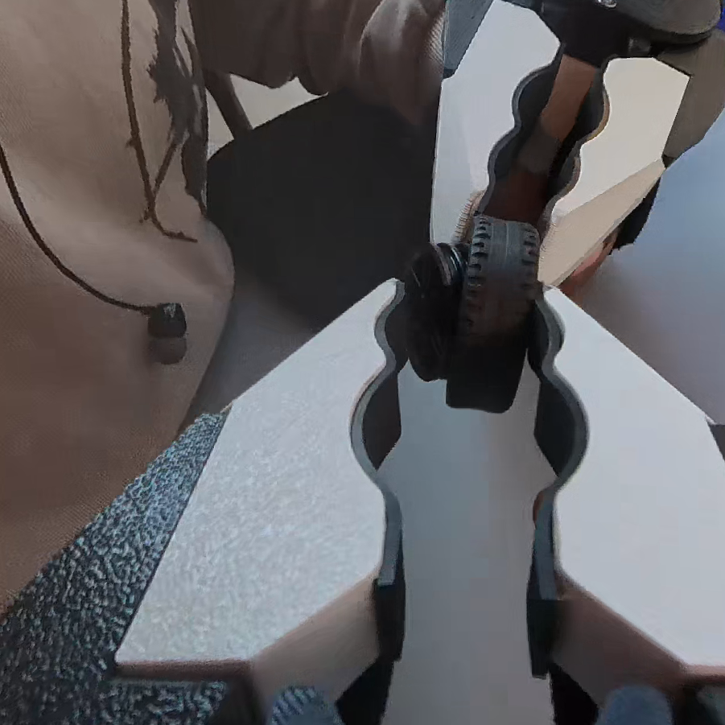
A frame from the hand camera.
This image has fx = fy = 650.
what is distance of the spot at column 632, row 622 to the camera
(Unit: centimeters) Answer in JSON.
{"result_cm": 6.3}
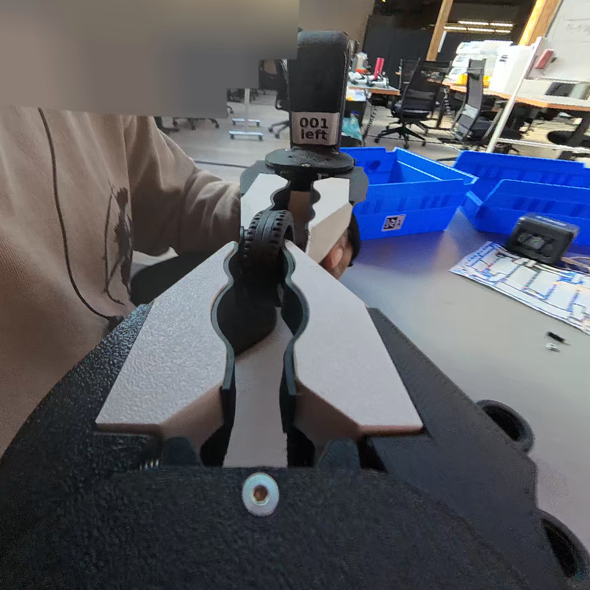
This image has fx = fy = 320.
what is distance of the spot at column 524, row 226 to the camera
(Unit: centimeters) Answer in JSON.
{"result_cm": 55.3}
